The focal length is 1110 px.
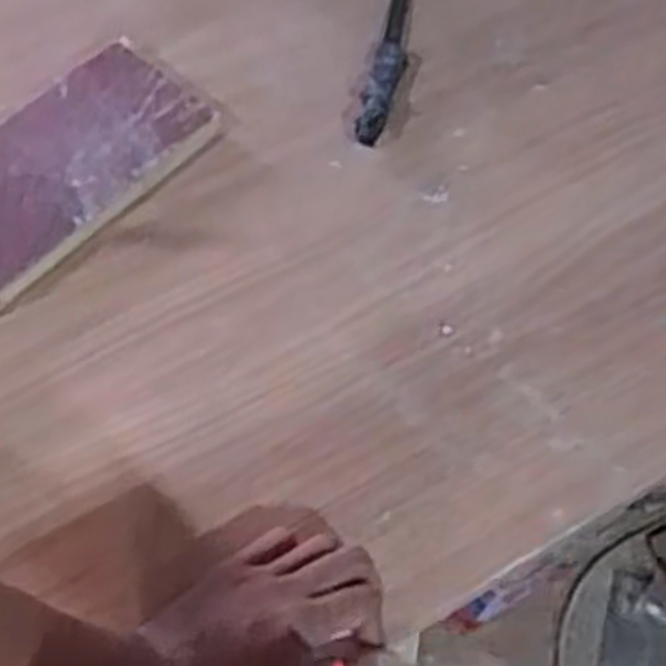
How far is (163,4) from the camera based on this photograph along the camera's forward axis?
81.0 cm

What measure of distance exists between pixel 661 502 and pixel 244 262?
83.9 centimetres

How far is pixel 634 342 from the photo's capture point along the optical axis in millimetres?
684

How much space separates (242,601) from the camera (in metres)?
0.54

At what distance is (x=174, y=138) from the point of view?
72.9cm

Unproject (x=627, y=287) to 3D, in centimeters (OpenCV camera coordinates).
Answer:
(18.7, -2.8, 70.3)

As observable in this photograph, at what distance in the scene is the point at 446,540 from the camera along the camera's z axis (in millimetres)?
618

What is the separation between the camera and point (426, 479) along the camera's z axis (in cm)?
64.0

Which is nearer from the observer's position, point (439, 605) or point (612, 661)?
point (439, 605)

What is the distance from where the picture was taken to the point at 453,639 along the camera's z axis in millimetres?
1308

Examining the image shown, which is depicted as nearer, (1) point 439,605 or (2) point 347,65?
(1) point 439,605

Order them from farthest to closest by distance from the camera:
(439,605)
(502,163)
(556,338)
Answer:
(502,163), (556,338), (439,605)

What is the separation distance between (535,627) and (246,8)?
0.82 meters

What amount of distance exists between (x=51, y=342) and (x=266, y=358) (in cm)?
12.9

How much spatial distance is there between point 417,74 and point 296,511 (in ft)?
1.09

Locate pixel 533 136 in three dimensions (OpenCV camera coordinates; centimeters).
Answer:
(13.7, -13.4, 76.3)

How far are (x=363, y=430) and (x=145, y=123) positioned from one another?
9.85 inches

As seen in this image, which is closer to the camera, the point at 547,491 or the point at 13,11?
the point at 547,491

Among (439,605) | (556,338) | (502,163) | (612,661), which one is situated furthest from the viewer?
(612,661)

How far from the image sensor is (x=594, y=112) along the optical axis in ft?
2.53

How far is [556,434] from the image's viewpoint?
2.140 ft

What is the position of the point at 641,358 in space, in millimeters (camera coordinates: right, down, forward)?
(190, 16, 678)

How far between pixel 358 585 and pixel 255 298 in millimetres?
211
